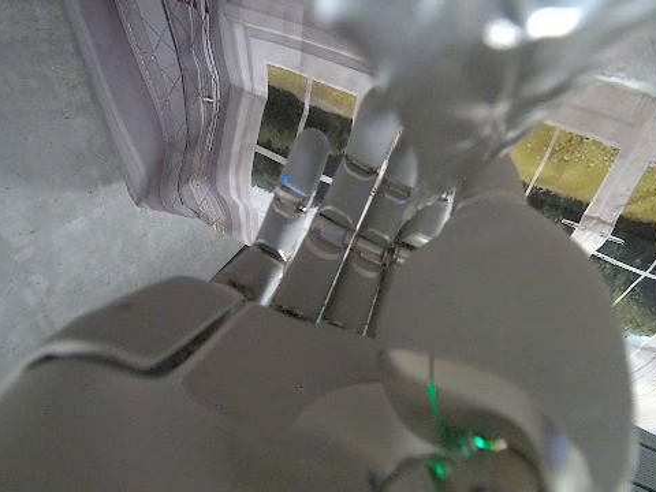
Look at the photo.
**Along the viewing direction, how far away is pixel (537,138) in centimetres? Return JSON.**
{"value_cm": 35.8}

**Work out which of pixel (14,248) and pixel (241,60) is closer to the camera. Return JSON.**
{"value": "pixel (241,60)"}

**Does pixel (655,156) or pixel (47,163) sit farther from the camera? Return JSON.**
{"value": "pixel (47,163)"}

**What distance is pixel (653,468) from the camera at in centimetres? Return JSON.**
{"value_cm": 100.9}

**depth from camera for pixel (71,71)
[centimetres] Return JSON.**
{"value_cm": 69.1}

